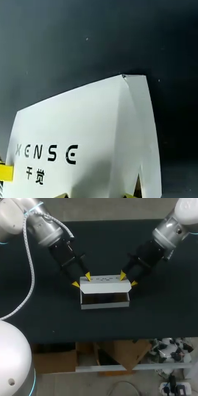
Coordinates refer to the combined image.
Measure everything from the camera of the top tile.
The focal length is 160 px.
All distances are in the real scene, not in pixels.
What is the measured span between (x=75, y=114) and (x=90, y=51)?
0.259ft

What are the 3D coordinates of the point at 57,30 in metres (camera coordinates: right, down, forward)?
(-0.054, -0.097, 0.195)

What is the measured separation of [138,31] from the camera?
136 mm

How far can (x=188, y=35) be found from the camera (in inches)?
4.34

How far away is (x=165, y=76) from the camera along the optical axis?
0.430ft

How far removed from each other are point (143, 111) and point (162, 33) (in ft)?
0.24

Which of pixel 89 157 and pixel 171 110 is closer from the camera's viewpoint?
pixel 89 157

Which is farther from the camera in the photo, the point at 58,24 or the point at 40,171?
the point at 58,24

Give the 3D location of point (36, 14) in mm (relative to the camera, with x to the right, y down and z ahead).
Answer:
(-97, -146, 214)

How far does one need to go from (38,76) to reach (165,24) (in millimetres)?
198

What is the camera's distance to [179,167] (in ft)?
0.44

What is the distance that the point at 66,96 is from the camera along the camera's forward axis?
0.15 metres

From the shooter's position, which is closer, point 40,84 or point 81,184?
point 81,184

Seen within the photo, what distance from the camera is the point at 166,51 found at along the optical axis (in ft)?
0.41

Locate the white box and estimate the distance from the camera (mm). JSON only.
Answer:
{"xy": [81, 147], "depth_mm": 118}

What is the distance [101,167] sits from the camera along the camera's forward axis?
10.1 centimetres

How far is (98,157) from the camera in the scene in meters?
0.10

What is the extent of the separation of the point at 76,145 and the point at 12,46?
0.882ft
